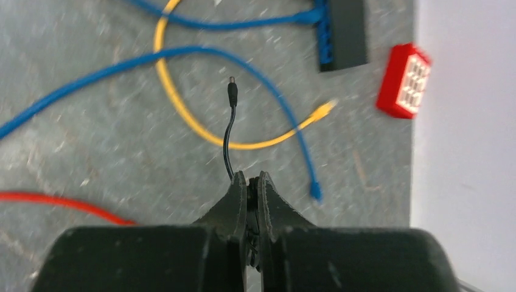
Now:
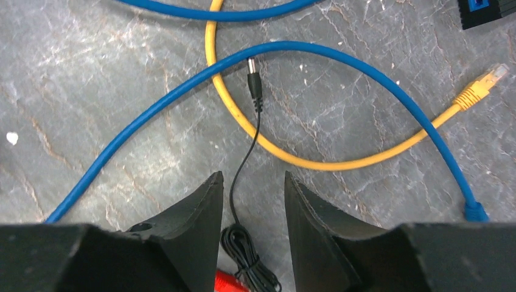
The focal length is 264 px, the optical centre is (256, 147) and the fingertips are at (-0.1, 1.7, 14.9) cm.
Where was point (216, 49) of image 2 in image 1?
[164, 39]
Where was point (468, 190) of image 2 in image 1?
[313, 174]
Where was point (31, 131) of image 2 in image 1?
out of view
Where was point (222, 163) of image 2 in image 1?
[152, 130]
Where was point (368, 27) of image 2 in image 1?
[267, 55]
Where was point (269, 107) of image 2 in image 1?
[195, 94]
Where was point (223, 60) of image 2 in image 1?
[169, 49]
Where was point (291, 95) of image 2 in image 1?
[212, 89]
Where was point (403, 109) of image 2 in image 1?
[283, 113]
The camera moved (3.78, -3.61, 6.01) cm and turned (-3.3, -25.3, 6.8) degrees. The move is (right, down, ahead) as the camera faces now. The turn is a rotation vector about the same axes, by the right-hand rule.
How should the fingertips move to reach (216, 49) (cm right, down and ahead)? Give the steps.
Match in image 1: (164, 39)
Lens distortion: small
With the camera's turn undone = (164, 39) rotated by (3.3, 25.3, -6.8) degrees = (271, 32)
Parallax in x = 271 - 216 = 55 px
Pixels from centre = 271 - 256 = 15 px
Depth = (focal length × move right - pixels from centre × move ahead) / parallax = (264 × 3.78 - 15 × 6.01) / 55 = (997.92 - 90.15) / 55 = 907.77 / 55 = 16.5 cm
Right of the camera = (x - centre x) × depth / focal length = (216 - 256) × 16.5 / 264 = -2.5 cm
Down from the camera = (y - centre y) × depth / focal length = (49 - 147) × 16.5 / 264 = -6.1 cm
Offset = (right, down, depth) - fingertips = (-2.5, -6.1, 16.5) - (-0.1, 1.7, 14.9) = (-2.4, -7.8, 1.6) cm
Is that point where the fingertips would close? no
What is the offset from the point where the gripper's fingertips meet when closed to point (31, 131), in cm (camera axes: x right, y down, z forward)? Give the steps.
Match in image 1: out of view, so can't triangulate
Depth ≈ 16.6 cm
Right of the camera ≈ -14.3 cm
Down from the camera ≈ -1.0 cm
Offset = (right, down, depth) - fingertips = (-14.3, -1.0, 16.6) - (-0.1, 1.7, 14.9) = (-14.2, -2.7, 1.7) cm
Is that point where the fingertips would close? no
